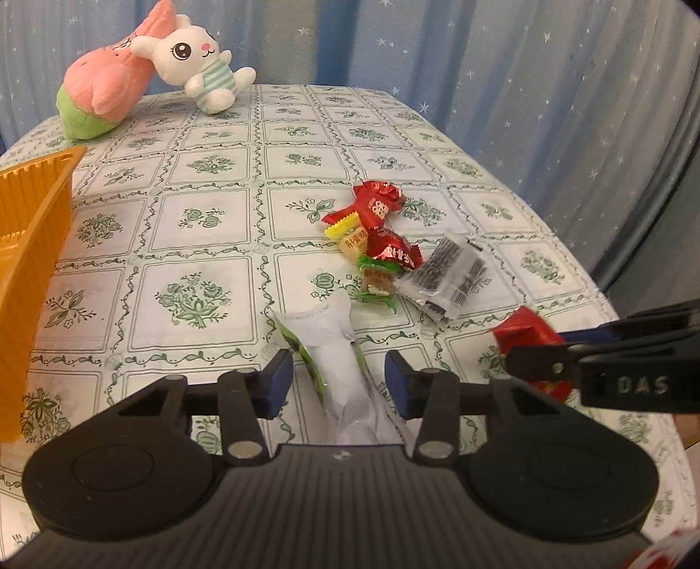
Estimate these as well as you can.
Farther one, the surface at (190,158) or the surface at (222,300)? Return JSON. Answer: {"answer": "surface at (190,158)"}
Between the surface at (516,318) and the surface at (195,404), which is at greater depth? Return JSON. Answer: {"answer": "surface at (516,318)"}
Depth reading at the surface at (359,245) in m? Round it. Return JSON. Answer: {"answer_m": 0.24}
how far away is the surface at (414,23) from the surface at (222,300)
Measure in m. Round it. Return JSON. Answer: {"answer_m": 0.70}
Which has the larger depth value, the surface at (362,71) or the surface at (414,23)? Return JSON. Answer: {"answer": "surface at (362,71)"}
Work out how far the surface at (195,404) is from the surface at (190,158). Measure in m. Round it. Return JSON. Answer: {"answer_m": 0.31}
